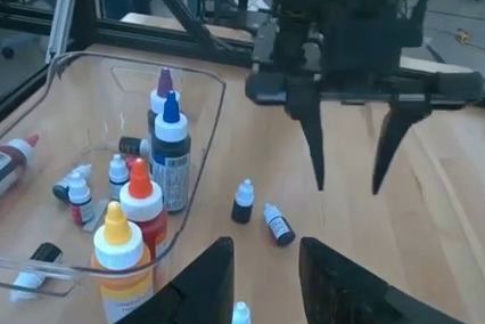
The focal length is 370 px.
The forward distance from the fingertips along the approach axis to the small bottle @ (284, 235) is 8.2 inches.
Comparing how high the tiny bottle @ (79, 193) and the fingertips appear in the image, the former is higher.
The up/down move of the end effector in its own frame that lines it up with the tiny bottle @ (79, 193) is 2.1 inches down.
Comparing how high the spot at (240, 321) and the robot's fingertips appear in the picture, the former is lower.
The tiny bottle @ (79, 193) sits 12.4 inches from the camera.
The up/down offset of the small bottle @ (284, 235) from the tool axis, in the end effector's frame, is 3.8 inches down.
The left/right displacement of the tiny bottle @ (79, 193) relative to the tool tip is 5.8 inches to the left.
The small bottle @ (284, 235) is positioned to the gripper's right.
